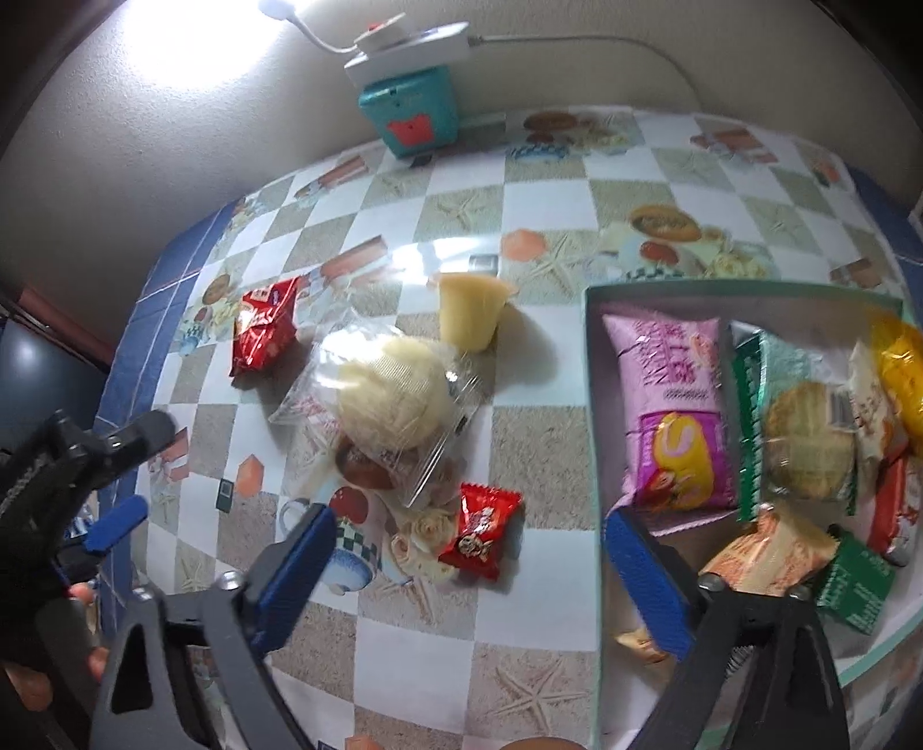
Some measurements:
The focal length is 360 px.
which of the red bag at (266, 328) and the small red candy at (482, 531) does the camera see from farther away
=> The red bag.
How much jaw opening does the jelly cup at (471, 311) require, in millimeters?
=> Approximately 33 mm.
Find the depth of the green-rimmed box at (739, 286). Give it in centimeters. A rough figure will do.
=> Approximately 14 cm.
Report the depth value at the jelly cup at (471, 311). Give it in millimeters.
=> Approximately 175 mm.
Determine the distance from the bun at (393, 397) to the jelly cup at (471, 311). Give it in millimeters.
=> Approximately 58 mm.
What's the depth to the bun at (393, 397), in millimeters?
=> Approximately 161 mm.
